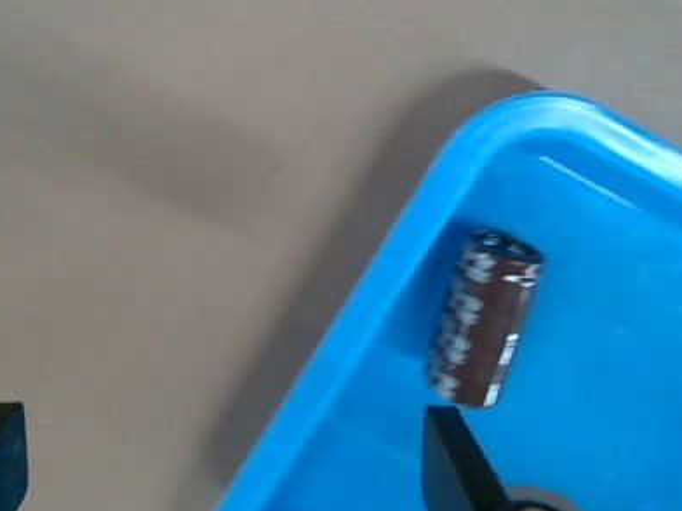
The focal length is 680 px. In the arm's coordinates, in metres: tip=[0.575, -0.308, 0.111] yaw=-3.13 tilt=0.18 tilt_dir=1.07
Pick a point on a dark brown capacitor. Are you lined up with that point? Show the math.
Dark brown capacitor: at (482, 318)
Spot straight below the gripper: (265, 272)
Error right in the picture ≈ 0.080 m
Error up in the picture ≈ -0.005 m
Picture right, in the arm's axes = (cos(yaw), sin(yaw)) = (cos(-3.13), sin(-3.13)) = (-1.000, -0.012)
Picture up, in the arm's axes = (-sin(yaw), cos(yaw)) = (0.012, -1.000)
Move = error right * picture right + error up * picture up = 0.080 * (-1.000, -0.012) + (-0.005) * (0.012, -1.000) = (-0.080, 0.004) m
Goal = tip + move = (0.575, -0.308) + (-0.080, 0.004) = (0.495, -0.304) m
Distance to move = sqrt((-0.080)^2 + 0.004^2) = 0.080 m
Lined up (within 0.02 m)? 0.080 >= 0.02, so no
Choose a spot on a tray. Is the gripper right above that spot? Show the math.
Tray: at (656, 402)
Spot straight below the gripper: (265, 272)
Error right in the picture ≈ 0.158 m
Error up in the picture ≈ -0.053 m
Picture right, in the arm's axes = (cos(yaw), sin(yaw)) = (cos(-3.13), sin(-3.13)) = (-1.000, -0.012)
Picture up, in the arm's axes = (-sin(yaw), cos(yaw)) = (0.012, -1.000)
Move = error right * picture right + error up * picture up = 0.158 * (-1.000, -0.012) + (-0.053) * (0.012, -1.000) = (-0.159, 0.051) m
Goal = tip + move = (0.575, -0.308) + (-0.159, 0.051) = (0.416, -0.257) m
Distance to move = sqrt((-0.159)^2 + 0.051^2) = 0.167 m
Lined up (within 0.02 m)? 0.167 >= 0.02, so no
